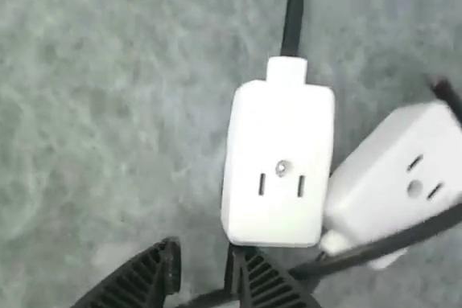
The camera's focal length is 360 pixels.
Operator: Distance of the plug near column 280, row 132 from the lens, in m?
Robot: 0.113m.
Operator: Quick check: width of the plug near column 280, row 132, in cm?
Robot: Somewhere near 3.3cm.
